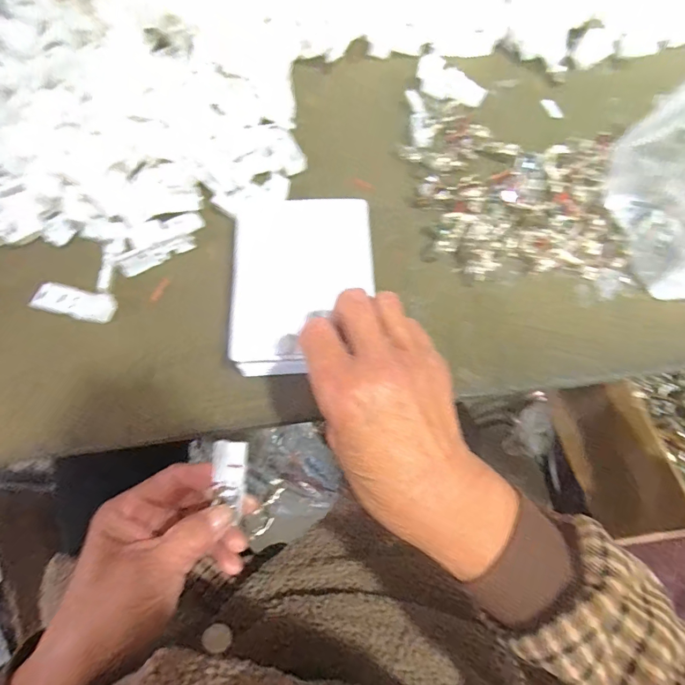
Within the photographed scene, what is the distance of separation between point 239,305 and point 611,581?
9.86 inches

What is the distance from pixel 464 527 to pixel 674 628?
12.0 cm

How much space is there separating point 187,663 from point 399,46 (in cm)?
50.8

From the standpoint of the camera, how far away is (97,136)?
32.5 cm

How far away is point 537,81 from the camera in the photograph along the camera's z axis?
39.9 centimetres

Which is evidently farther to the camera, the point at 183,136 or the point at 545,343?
the point at 183,136

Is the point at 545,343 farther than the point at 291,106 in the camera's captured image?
No

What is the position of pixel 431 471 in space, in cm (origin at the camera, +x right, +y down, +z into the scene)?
(4.5, 6.5, 21.3)

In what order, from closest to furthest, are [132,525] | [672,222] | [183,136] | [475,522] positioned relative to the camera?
[475,522]
[132,525]
[672,222]
[183,136]

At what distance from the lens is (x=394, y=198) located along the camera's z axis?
1.190ft

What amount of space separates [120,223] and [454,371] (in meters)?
0.28

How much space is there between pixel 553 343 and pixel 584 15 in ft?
1.08

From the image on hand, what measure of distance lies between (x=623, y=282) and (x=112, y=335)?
39.5 cm

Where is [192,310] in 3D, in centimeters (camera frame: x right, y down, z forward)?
(-11.3, -2.4, 31.9)

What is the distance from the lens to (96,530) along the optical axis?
0.25m

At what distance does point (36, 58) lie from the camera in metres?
0.35

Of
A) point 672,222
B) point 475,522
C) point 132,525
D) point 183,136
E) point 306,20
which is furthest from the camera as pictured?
point 306,20

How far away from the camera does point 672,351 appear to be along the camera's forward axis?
0.31m

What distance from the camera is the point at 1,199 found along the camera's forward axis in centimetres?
33.6

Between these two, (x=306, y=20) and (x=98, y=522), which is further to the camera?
(x=306, y=20)

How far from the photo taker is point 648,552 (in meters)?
0.43

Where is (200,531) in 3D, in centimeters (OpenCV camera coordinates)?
(-8.7, 11.5, 25.8)

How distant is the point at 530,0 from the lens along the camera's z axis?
15.81 inches
